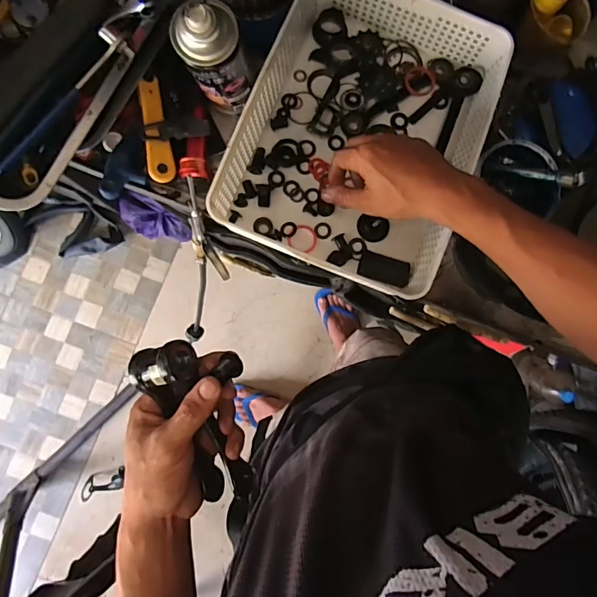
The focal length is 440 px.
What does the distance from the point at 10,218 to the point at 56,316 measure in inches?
13.98

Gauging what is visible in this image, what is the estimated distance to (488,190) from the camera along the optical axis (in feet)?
1.237

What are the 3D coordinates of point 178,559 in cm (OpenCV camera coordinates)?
(-9.5, 20.8, 38.8)

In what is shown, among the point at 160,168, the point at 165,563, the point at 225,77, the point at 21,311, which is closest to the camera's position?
the point at 165,563

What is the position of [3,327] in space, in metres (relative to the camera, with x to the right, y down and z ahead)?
(-0.867, 0.077, 1.379)

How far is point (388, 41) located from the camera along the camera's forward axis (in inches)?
20.55

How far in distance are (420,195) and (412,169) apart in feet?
0.087

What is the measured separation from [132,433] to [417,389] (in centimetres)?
30.2

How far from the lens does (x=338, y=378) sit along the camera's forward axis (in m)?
0.601

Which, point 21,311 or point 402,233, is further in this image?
point 21,311

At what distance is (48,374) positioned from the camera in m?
1.395

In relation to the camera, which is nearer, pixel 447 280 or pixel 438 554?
pixel 438 554

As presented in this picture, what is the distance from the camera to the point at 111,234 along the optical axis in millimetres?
1364

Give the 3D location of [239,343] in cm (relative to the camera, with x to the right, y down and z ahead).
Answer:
(-18.0, 13.3, 140.6)

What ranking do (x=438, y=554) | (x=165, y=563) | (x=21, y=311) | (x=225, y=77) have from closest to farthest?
1. (x=438, y=554)
2. (x=165, y=563)
3. (x=225, y=77)
4. (x=21, y=311)

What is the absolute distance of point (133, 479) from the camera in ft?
1.189

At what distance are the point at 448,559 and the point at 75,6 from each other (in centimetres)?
56.3

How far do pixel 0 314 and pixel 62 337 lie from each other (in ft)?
0.616

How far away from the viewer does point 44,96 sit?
44.5 centimetres

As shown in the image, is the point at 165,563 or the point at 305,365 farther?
the point at 305,365

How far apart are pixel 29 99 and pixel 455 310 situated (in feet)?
1.742

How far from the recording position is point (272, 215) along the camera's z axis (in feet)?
1.703

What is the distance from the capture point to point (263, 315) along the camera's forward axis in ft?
4.591
